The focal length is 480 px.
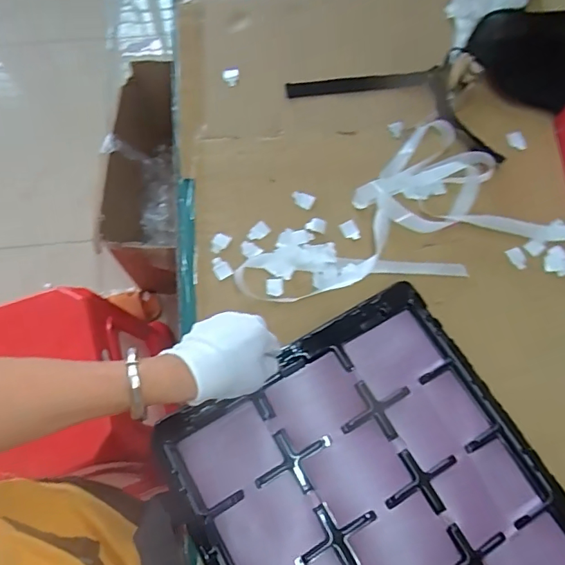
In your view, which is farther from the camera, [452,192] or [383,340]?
[452,192]

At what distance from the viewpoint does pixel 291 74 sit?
2.133 ft

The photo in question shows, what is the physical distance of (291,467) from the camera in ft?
1.593

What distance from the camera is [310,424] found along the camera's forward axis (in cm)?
49.8

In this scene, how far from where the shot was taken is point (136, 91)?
1195 millimetres

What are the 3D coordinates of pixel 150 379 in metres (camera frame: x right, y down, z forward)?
(-0.106, 0.078, 0.384)

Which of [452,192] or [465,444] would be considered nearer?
[465,444]

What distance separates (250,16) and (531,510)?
0.707 m

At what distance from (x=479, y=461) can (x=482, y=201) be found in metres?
0.316

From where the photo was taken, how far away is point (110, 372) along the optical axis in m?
0.374

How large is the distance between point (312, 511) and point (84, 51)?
70.86 inches

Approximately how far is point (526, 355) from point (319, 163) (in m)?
0.332

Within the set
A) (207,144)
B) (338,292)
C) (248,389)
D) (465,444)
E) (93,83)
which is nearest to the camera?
(248,389)

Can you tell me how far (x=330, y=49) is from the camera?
0.644 meters

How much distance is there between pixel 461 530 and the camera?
458mm

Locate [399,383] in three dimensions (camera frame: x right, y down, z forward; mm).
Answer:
(126, 109, 514)

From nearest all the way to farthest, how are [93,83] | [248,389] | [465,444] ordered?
1. [248,389]
2. [465,444]
3. [93,83]

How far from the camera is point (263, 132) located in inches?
24.77

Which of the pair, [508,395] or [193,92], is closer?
[508,395]

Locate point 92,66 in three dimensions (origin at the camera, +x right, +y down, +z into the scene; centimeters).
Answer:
(-71.4, -81.3, 179.8)

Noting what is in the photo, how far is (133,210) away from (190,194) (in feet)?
2.437

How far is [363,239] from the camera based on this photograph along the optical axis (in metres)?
0.574

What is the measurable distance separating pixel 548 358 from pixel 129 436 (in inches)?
24.26
